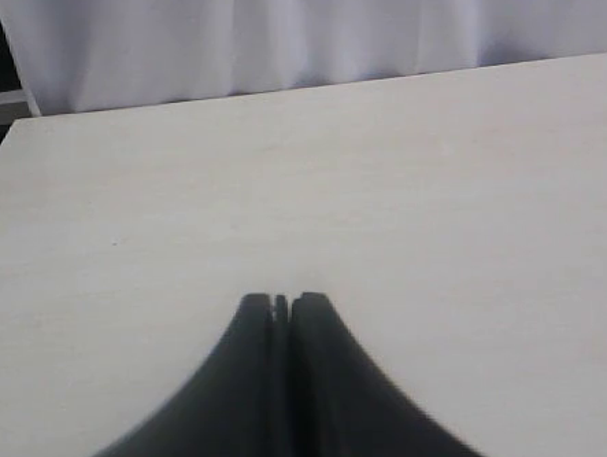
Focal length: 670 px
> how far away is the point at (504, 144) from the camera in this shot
56.1 centimetres
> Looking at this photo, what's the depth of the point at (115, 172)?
58.2 centimetres
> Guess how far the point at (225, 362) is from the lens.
9.0 centimetres
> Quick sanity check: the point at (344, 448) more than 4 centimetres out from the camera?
yes
